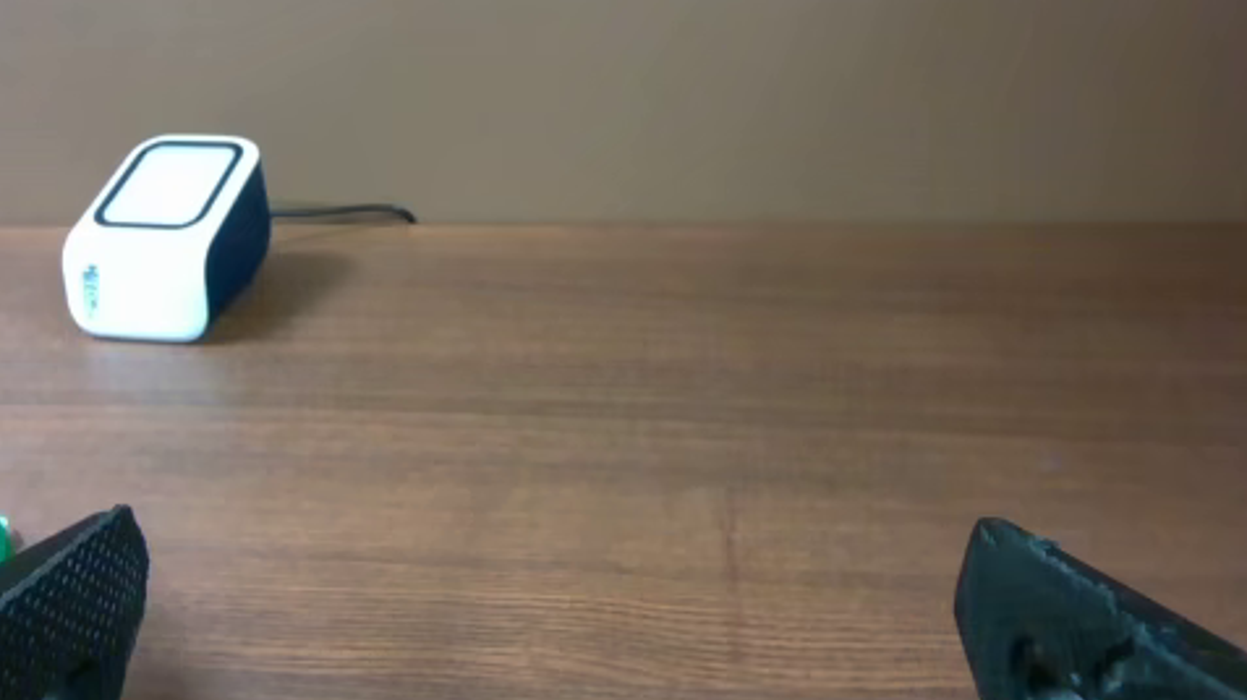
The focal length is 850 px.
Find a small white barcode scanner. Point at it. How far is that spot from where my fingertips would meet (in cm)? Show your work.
Where the fingertips would meet: at (550, 556), depth ~ 9.5 cm
Small white barcode scanner: at (168, 244), depth ~ 47.9 cm
Ahead = object depth - fingertip depth = 47.9 - 9.5 = 38.4 cm
Right of the fingertips ~ -21.7 cm
Down from the fingertips ~ -3.5 cm
Straight-line distance = sqrt(ahead**2 + right**2 + down**2) = sqrt(38.4**2 + (-21.7)**2 + (-3.5)**2) = 44.2 cm
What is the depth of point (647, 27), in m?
0.578
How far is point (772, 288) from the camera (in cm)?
54.1
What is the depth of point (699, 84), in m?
0.593
